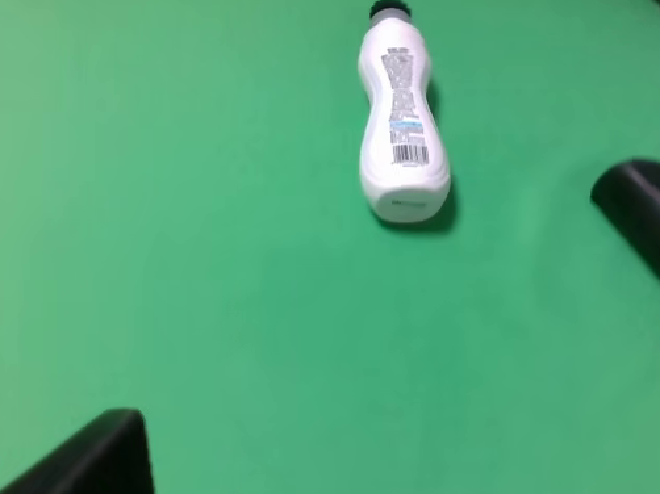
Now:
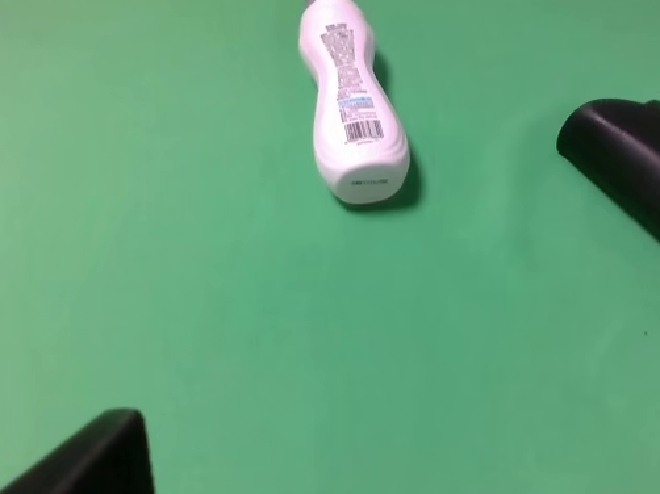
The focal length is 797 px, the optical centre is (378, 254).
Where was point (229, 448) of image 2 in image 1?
[247, 435]
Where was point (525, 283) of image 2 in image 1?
[544, 319]
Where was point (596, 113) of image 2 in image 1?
[634, 171]
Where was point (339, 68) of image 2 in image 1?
[395, 91]
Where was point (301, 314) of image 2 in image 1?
[329, 319]
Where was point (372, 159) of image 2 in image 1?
[415, 183]
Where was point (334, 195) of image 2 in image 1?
[373, 210]
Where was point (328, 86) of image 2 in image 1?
[381, 105]
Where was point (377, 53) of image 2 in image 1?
[430, 80]
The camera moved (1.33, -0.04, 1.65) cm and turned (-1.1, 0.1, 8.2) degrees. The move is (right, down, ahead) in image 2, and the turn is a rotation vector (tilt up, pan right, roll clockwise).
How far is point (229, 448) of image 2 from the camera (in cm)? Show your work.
Match in image 1: (247, 435)
Lens distortion: small
Without the rotation = (247, 435) rotated by (1.1, -0.1, -8.2) degrees = (272, 436)
Parallax in x = 272 - 229 = 43 px
Pixels from centre = 272 - 378 = -106 px
Depth = (focal length * move right - pixels from centre * move ahead) / parallax = (797 * 1.33 - (-106) * 1.65) / 43 = (1060.01 - (-174.9)) / 43 = 1234.91 / 43 = 28.7 cm
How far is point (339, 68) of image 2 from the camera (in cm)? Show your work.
Match in image 1: (395, 91)
Lens distortion: small
Without the rotation = (395, 91) rotated by (1.1, -0.1, -8.2) degrees = (369, 74)
Parallax in x = 369 - 339 = 30 px
Pixels from centre = 369 - 378 = -9 px
Depth = (focal length * move right - pixels from centre * move ahead) / parallax = (797 * 1.33 - (-9) * 1.65) / 30 = (1060.01 - (-14.85)) / 30 = 1074.86 / 30 = 35.8 cm
